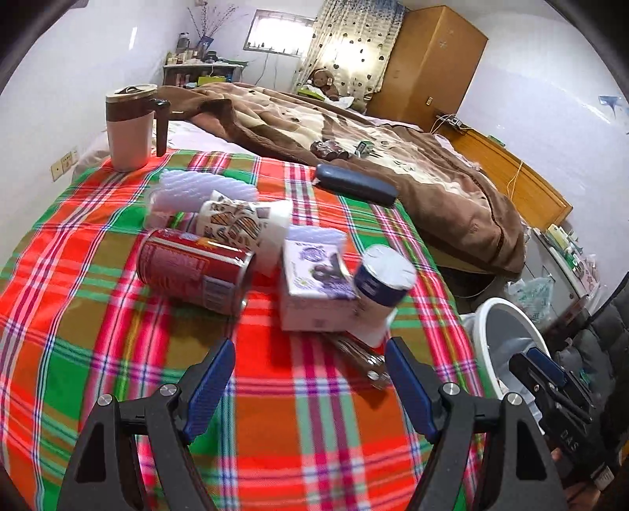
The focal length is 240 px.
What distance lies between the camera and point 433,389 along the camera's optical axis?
0.072 metres

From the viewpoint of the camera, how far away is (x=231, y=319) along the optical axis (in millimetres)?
178

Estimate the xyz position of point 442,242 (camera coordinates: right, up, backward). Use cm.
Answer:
(44.6, 11.5, -73.6)

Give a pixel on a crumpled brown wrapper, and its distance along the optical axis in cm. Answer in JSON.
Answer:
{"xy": [361, 360], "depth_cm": 17.2}

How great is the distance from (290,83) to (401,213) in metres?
2.481

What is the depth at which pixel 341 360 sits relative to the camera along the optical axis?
0.595 ft

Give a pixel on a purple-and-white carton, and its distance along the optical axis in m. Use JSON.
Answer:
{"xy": [315, 290], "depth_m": 0.161}

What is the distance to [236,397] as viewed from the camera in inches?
5.54

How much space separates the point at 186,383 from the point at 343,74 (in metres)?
2.828

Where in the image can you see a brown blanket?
(354,137)

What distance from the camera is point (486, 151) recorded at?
1257 millimetres

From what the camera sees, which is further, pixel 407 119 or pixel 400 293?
pixel 407 119

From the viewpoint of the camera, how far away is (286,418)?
0.459 feet

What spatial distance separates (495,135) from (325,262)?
2049mm

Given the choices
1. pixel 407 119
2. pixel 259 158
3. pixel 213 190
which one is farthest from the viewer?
pixel 407 119

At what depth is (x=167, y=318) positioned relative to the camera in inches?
6.34

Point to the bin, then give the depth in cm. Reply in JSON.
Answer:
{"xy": [499, 346], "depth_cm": 33.1}

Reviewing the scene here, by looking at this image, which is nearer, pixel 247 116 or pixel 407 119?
pixel 247 116

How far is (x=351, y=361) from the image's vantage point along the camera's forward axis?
0.584ft

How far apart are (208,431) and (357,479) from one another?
0.339 feet

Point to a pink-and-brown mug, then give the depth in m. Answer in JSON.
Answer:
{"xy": [131, 130], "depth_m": 0.228}

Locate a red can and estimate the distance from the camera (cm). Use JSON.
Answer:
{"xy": [195, 271], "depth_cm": 14.6}

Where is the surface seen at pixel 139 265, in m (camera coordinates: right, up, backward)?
(-0.124, 0.008, -0.142)
